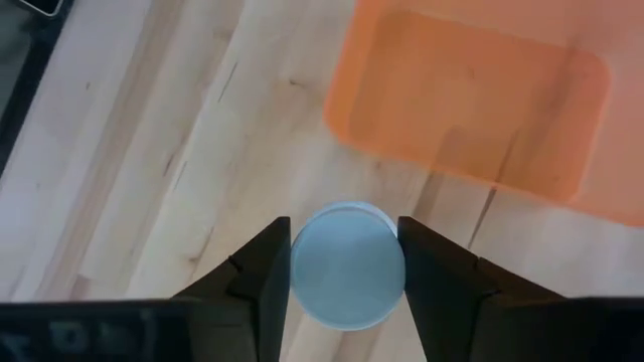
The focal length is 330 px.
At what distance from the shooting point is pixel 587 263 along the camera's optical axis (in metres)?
0.219

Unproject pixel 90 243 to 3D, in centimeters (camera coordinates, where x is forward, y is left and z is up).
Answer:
(25.7, 18.2, -5.0)

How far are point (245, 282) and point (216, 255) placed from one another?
195mm

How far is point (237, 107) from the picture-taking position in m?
0.250

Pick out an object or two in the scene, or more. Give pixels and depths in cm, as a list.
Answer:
- round cap (347, 263): 9.4 cm

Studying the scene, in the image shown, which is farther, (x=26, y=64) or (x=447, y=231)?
(x=26, y=64)

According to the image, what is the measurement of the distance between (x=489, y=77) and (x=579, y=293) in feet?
0.522

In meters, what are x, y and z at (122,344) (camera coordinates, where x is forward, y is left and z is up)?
(0.036, 0.022, -0.018)

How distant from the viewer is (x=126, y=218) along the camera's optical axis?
0.255 m

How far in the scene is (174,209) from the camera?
0.824ft

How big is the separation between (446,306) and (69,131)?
1.008 ft

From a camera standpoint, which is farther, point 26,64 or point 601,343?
point 26,64

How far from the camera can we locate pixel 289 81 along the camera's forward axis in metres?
0.247

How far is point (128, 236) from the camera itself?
0.254 meters

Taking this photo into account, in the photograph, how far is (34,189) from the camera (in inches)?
10.38

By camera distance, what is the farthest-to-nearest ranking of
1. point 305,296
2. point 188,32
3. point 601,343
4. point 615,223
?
1. point 188,32
2. point 615,223
3. point 305,296
4. point 601,343

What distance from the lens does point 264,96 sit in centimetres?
24.8

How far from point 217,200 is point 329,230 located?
0.172 metres
